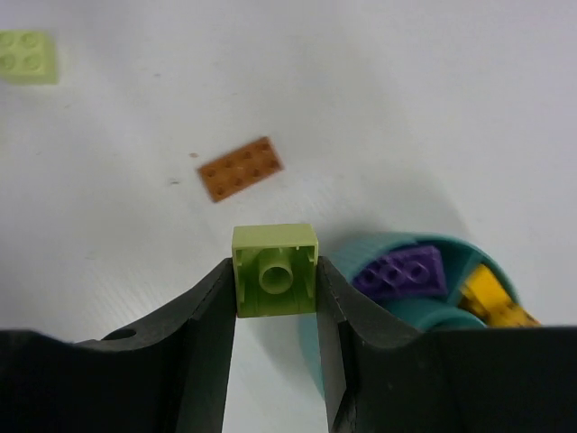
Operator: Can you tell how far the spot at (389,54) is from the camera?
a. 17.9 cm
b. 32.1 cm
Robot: b.
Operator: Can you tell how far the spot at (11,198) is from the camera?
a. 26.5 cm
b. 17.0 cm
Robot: a.
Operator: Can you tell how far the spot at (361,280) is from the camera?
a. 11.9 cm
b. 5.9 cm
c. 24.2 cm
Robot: c.
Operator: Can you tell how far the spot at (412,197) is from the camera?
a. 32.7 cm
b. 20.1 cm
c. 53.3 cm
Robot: a.
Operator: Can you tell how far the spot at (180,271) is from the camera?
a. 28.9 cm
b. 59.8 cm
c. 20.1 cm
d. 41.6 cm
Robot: a.
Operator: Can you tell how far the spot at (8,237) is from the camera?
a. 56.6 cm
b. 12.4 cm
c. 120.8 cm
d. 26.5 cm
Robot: d.
